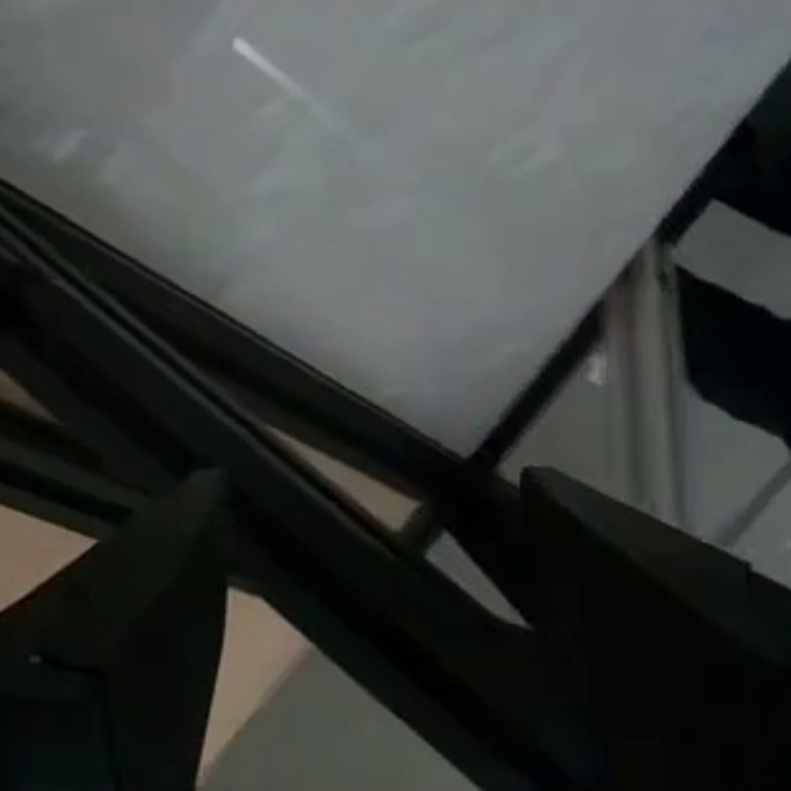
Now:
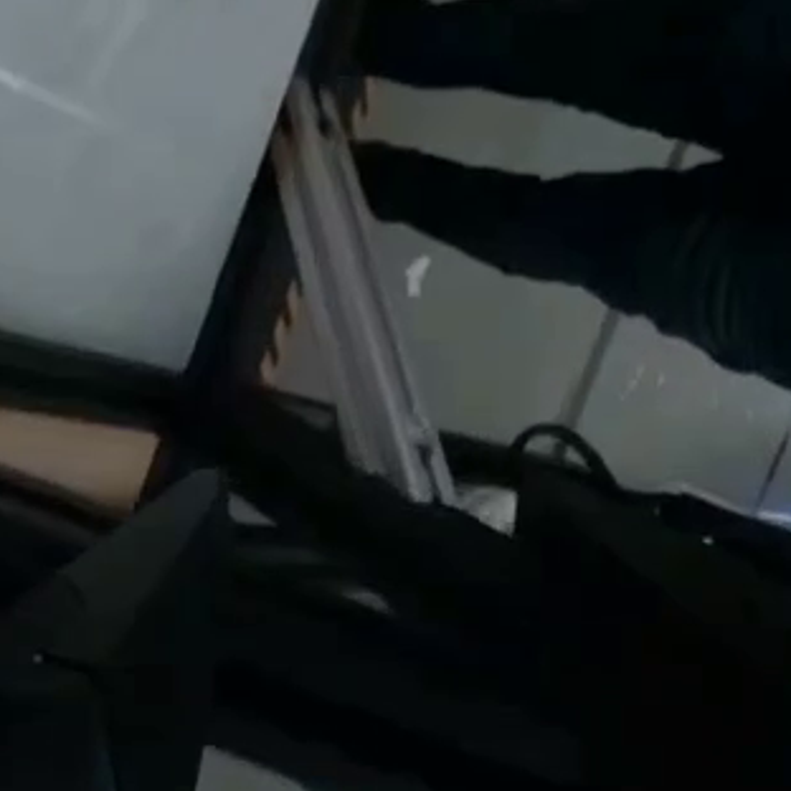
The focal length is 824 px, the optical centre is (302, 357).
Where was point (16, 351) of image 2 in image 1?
[346, 409]
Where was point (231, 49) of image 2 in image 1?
[607, 199]
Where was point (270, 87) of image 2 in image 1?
[625, 238]
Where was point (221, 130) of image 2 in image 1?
[572, 266]
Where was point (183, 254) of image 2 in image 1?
[499, 361]
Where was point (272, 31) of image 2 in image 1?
[646, 191]
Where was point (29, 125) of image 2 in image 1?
[425, 229]
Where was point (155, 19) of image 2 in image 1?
[557, 163]
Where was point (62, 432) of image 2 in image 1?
[353, 484]
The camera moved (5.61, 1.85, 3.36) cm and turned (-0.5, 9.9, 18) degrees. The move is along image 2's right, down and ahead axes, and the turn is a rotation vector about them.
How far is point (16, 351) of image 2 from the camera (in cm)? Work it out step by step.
Same point in image 1: (346, 409)
Lens distortion: small
With the camera's turn undone = (346, 409) rotated by (0.5, -9.9, -18) degrees = (218, 408)
Shift in x = 218 - 16 = 202 px
Pixels from centre = 218 - 302 = -84 px
Depth = (focal length × move right - pixels from centre × move ahead) / shift = (824 × 5.61 - (-84) × 3.36) / 202 = (4622.64 - (-282.24)) / 202 = 4904.88 / 202 = 24.3 cm
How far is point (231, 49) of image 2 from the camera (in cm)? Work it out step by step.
Same point in image 1: (607, 199)
Lens distortion: small
With the camera's turn undone = (607, 199) rotated by (0.5, -9.9, -18) degrees = (395, 137)
Shift in x = 395 - 231 = 164 px
Pixels from centre = 395 - 302 = 93 px
Depth = (focal length × move right - pixels from centre × move ahead) / shift = (824 × 5.61 - 93 × 3.36) / 164 = (4622.64 - 312.48) / 164 = 4310.16 / 164 = 26.3 cm
